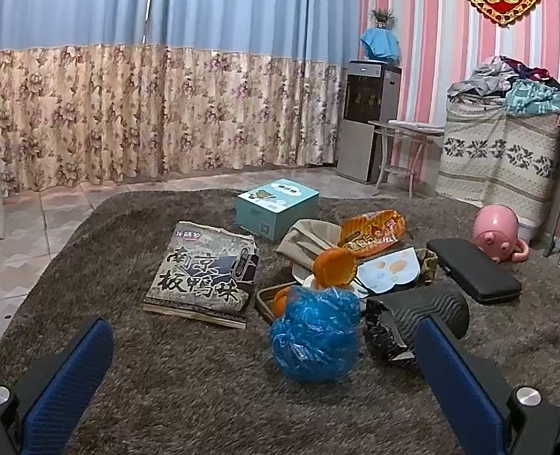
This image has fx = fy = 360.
Identify the one closer to the camera: the spot at pixel (242, 63) or the spot at pixel (132, 313). Use a full sentence.
Answer: Between the spot at pixel (242, 63) and the spot at pixel (132, 313), the one that comes first in depth is the spot at pixel (132, 313).
How far away from the viewer does the spot at pixel (467, 365) sit, in cm? Use a full sentence.
Answer: The spot at pixel (467, 365) appears at a camera distance of 8 cm.
Figure out whether the spot at pixel (453, 9) or the spot at pixel (7, 244) is nearer the camera. Use a full sentence.
Answer: Of the spot at pixel (453, 9) and the spot at pixel (7, 244), the one nearer the lens is the spot at pixel (7, 244).
Looking at this photo, what's the depth of the spot at pixel (262, 143), in cm? Use a full sentence.
Answer: From the viewpoint of this photo, the spot at pixel (262, 143) is 292 cm away.
